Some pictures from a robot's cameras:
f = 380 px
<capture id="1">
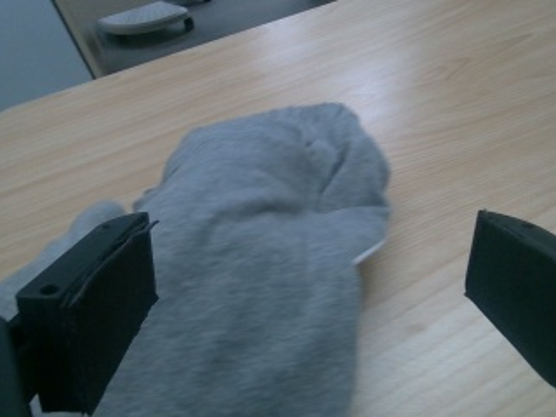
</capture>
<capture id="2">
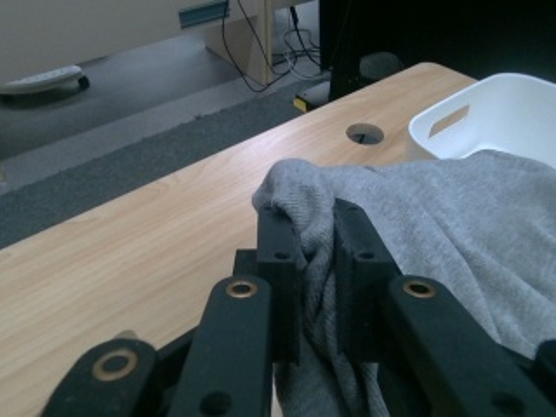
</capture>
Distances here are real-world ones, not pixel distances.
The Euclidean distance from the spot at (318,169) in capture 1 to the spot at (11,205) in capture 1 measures 23 cm.
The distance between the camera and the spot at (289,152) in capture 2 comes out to 47 cm.
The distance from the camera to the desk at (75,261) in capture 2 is 35 cm.
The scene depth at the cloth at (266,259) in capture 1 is 15 cm.
